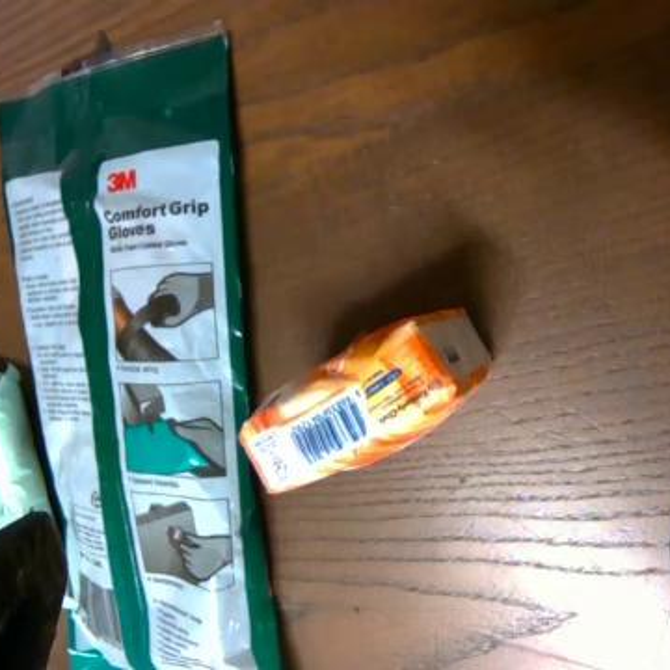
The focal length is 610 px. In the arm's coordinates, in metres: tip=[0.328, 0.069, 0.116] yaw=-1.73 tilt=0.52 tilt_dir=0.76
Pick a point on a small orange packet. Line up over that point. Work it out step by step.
Small orange packet: pixel (378, 397)
Going straight down, the gripper lands at: (506, 393)
Offset right in the image ≈ -0.026 m
Offset up in the image ≈ 0.007 m
Image right, in the arm's axes = (cos(yaw), sin(yaw)) = (cos(-1.73), sin(-1.73)) = (-0.159, -0.987)
Image up, in the arm's axes = (-sin(yaw), cos(yaw)) = (0.987, -0.159)
Move = offset right · image right + offset up · image up = -0.026 · (-0.159, -0.987) + 0.007 · (0.987, -0.159) = (0.011, 0.025) m
Goal = tip + move = (0.328, 0.069) + (0.011, 0.025) = (0.339, 0.094) m
Distance to move = √(0.011² + 0.025²) = 0.027 m
Already lined up (within 0.02 m)? 0.027 ≥ 0.02, so no
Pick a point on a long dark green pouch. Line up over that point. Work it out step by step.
Long dark green pouch: pixel (118, 129)
Going straight down, the gripper lands at: (506, 393)
Offset right in the image ≈ -0.161 m
Offset up in the image ≈ 0.101 m
Image right, in the arm's axes = (cos(yaw), sin(yaw)) = (cos(-1.73), sin(-1.73)) = (-0.159, -0.987)
Image up, in the arm's axes = (-sin(yaw), cos(yaw)) = (0.987, -0.159)
Move = offset right · image right + offset up · image up = -0.161 · (-0.159, -0.987) + 0.101 · (0.987, -0.159) = (0.125, 0.143) m
Goal = tip + move = (0.328, 0.069) + (0.125, 0.143) = (0.453, 0.212) m
Distance to move = √(0.125² + 0.143²) = 0.190 m
Already lined up (within 0.02 m)? 0.190 ≥ 0.02, so no
